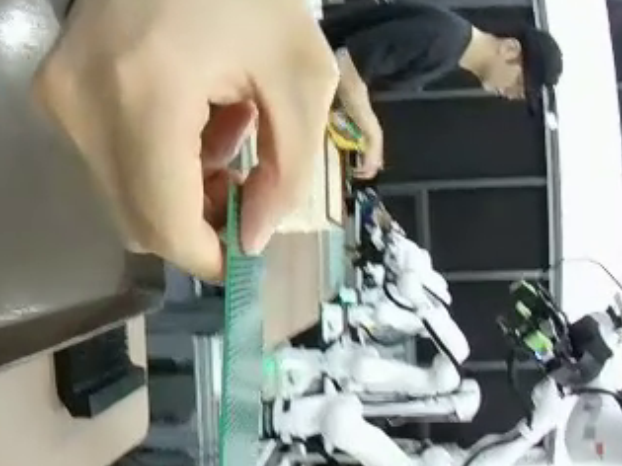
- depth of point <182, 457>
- 2.32 meters
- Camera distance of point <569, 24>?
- 5.55 meters
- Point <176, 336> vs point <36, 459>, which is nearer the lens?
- Point <36, 459>
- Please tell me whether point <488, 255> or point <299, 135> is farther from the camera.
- Point <488, 255>
